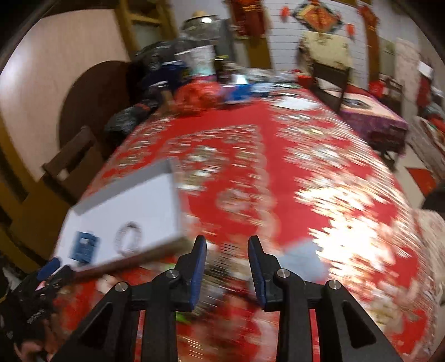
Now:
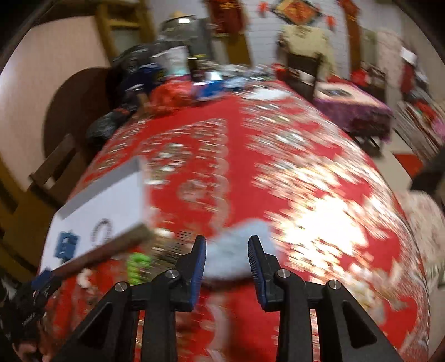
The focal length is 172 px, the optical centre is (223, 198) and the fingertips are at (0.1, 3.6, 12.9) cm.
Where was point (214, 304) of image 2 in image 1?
[261, 319]
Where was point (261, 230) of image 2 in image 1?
[309, 249]
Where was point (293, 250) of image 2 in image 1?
[333, 267]
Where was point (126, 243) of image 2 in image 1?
[160, 252]
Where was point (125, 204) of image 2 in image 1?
[155, 208]
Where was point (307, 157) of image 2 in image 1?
[342, 175]
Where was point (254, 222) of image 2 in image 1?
[302, 240]
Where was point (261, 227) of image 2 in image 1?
[309, 245]
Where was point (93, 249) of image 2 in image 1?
[118, 255]
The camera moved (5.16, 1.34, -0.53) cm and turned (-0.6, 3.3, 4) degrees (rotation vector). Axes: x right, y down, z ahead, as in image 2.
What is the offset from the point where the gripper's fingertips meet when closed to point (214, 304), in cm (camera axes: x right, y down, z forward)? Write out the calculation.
In image 1: (261, 319)
Lens distortion: too large to triangulate
Depth by eye ~ 15.8 cm
Right of the camera ~ -1.0 cm
Down from the camera ~ 11.3 cm
Offset = (right, down, depth) - fingertips = (-1.0, 11.3, 15.8) - (0.1, 3.6, 12.9) = (-1.1, 7.7, 2.9) cm
Between the fingers? no
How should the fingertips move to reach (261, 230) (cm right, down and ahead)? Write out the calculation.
In image 1: (309, 249)
Lens distortion: too large to triangulate
Depth by eye ~ 16.5 cm
Right of the camera = (x - centre x) * depth / focal length = (261 - 223) * 16.5 / 172 = 3.6 cm
Down from the camera = (y - centre y) * depth / focal length = (230 - 198) * 16.5 / 172 = 3.1 cm
Offset = (right, down, depth) - fingertips = (3.6, 3.1, 16.5) - (0.1, 3.6, 12.9) = (3.5, -0.5, 3.6) cm
Between the fingers? no
